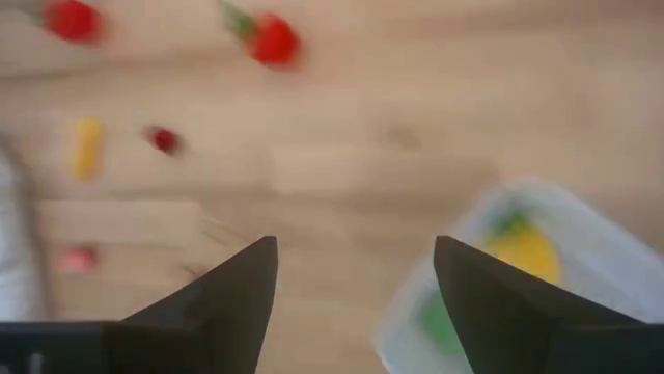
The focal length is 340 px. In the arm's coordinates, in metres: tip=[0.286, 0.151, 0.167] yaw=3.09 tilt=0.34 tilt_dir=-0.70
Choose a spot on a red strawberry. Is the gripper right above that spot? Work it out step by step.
Red strawberry: at (73, 17)
Where the gripper would land: (400, 178)
Error right in the picture ≈ -0.298 m
Error up in the picture ≈ 0.142 m
Picture right, in the arm's axes = (cos(yaw), sin(yaw)) = (cos(3.09), sin(3.09)) = (-0.999, 0.052)
Picture up, in the arm's axes = (-sin(yaw), cos(yaw)) = (-0.052, -0.999)
Move = error right · picture right + error up · picture up = -0.298 · (-0.999, 0.052) + 0.142 · (-0.052, -0.999) = (0.290, -0.157) m
Goal = tip + move = (0.286, 0.151) + (0.290, -0.157) = (0.576, -0.006) m
Distance to move = √(0.290² + (-0.157)²) = 0.330 m
Lined up (within 0.02 m)? 0.330 ≥ 0.02, so no
